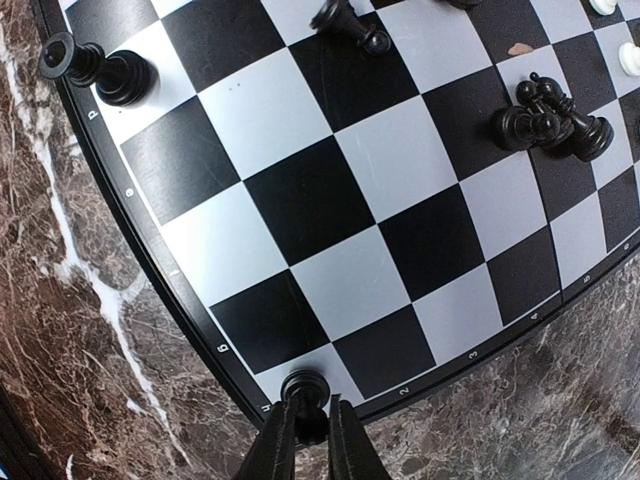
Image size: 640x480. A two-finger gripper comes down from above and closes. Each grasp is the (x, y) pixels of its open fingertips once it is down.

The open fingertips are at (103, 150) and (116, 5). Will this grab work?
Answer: Yes

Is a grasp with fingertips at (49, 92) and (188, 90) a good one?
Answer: Yes

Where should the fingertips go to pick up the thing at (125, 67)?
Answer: [[59, 87], [176, 68]]

